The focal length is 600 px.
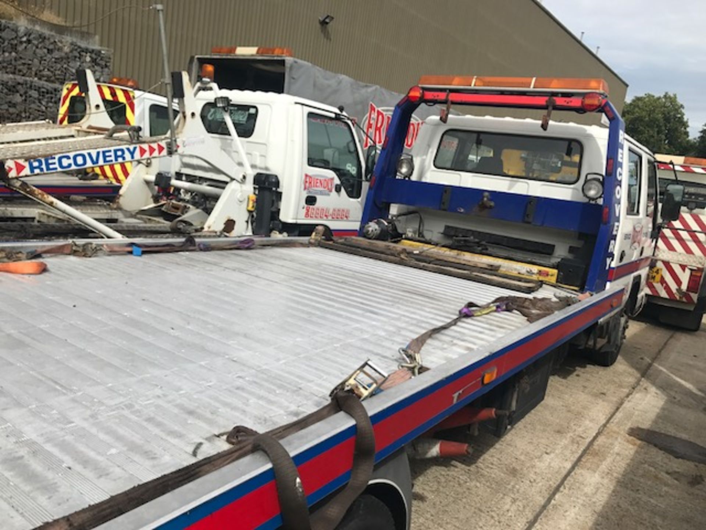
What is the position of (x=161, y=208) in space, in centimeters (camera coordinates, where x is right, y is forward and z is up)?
(-225, 707, 66)

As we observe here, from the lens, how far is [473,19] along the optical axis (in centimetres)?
2573

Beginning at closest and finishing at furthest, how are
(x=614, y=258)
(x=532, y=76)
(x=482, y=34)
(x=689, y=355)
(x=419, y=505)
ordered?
(x=419, y=505) < (x=614, y=258) < (x=689, y=355) < (x=482, y=34) < (x=532, y=76)

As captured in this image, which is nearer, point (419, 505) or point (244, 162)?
point (419, 505)

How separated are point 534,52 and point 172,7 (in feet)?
76.1

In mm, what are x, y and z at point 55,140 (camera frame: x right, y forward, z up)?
(-2661, 5371, 1113)

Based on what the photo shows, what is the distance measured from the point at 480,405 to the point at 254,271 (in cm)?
169

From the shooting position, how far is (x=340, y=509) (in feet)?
5.83

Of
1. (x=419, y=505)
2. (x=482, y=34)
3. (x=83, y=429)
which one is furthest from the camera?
(x=482, y=34)

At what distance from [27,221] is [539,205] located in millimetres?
4793

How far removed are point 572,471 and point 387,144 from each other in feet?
10.9

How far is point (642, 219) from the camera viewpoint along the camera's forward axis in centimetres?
616

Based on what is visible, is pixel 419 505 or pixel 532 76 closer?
pixel 419 505

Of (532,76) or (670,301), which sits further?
(532,76)

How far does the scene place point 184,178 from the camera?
745 cm

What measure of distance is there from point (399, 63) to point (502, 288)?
19247 mm

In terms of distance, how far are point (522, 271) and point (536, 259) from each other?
562mm

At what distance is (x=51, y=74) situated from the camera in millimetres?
11000

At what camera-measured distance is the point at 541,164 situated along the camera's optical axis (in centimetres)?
550

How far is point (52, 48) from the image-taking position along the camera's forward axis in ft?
36.0

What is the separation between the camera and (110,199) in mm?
7598

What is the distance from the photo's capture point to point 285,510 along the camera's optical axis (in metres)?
1.57

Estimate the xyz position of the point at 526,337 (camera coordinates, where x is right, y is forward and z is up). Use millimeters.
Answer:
(888, 3070, -369)
